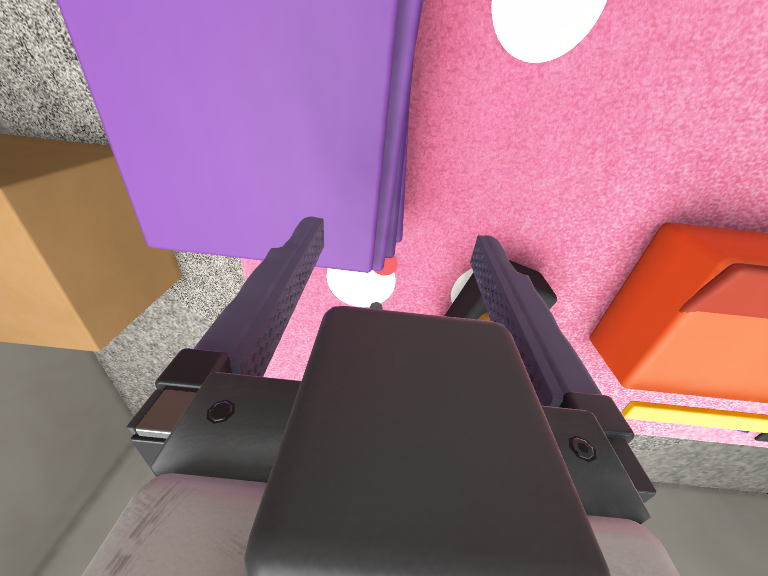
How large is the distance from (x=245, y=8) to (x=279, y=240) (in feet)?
0.43

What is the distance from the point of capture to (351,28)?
0.16 m

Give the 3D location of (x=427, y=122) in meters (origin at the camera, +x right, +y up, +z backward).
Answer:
(0.042, 0.160, -0.299)

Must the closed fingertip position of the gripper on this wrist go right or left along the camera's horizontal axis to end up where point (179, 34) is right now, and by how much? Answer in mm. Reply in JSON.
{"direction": "left", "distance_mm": 118}

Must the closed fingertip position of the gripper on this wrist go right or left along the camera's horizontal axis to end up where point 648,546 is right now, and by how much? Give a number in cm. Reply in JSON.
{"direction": "right", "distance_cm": 3.1}

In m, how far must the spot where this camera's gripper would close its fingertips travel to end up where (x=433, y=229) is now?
0.20

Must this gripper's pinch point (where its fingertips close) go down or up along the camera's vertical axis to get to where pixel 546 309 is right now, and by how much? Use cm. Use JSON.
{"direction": "down", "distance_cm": 3.3}

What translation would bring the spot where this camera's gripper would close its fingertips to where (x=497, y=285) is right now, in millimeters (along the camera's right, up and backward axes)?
(38, -24, 40)

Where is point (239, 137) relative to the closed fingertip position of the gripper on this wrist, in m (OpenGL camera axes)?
(-0.099, 0.069, -0.028)

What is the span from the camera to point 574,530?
0.03 metres

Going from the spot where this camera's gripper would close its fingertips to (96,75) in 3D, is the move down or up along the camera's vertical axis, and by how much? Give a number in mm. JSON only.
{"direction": "up", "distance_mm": 98}

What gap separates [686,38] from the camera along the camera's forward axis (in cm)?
25.4

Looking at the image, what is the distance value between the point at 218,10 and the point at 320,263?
6.07 inches

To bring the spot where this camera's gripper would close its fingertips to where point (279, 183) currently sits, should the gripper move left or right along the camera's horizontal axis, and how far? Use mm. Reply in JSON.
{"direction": "left", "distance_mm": 79}

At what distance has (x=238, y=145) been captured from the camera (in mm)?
197

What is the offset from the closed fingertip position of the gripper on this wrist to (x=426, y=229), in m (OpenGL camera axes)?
(0.042, 0.043, -0.195)

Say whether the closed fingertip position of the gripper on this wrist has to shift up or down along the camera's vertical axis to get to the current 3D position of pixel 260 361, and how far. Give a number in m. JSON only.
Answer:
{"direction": "down", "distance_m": 0.048}

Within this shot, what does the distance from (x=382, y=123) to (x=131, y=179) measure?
17.7 cm

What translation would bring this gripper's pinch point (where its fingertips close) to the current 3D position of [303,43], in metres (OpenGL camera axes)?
(-0.051, 0.106, 0.000)

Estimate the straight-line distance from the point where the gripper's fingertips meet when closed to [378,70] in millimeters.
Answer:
96
